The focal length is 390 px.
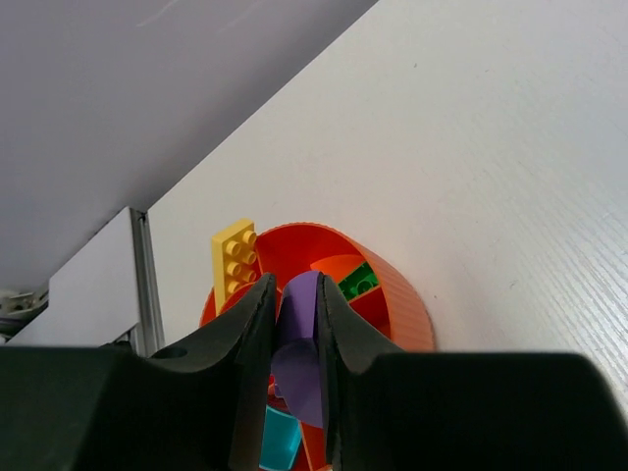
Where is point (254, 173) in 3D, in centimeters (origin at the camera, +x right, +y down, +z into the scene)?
(-6.8, -7.7, 43.6)

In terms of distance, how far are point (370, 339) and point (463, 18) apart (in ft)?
1.163

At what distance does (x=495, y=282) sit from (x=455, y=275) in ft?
0.089

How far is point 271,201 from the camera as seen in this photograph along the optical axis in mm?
407

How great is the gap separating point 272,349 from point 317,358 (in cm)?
1.6

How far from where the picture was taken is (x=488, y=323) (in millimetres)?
257

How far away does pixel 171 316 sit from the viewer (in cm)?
44.6

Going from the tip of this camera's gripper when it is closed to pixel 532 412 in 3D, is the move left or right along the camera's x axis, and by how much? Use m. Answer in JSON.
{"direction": "right", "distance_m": 0.024}

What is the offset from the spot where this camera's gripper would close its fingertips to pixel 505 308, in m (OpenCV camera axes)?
(0.133, 0.028, 0.104)

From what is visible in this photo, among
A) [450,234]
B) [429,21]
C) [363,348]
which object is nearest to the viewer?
[363,348]

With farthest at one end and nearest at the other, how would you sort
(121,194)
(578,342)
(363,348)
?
(121,194)
(578,342)
(363,348)

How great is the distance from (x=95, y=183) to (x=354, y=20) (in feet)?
1.307

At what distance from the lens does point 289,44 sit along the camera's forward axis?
0.450m

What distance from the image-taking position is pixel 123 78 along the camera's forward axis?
0.423 metres

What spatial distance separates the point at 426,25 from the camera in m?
0.359

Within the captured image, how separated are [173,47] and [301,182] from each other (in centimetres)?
20.7

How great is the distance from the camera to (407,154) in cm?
33.0

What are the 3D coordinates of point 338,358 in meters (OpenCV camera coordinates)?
(0.005, 0.023, 0.077)

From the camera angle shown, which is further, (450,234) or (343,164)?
(343,164)

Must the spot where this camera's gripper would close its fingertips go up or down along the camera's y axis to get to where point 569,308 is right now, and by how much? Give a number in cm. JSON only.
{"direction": "down", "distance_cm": 2.5}

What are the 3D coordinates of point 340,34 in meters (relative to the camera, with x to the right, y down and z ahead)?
(0.031, -0.247, 0.457)

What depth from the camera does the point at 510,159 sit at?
279mm

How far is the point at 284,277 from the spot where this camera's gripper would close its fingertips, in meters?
0.137

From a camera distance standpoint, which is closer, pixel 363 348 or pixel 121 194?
pixel 363 348

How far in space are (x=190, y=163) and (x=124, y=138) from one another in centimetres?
9.3

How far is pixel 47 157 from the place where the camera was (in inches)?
18.52

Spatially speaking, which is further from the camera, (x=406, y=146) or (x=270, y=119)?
(x=270, y=119)
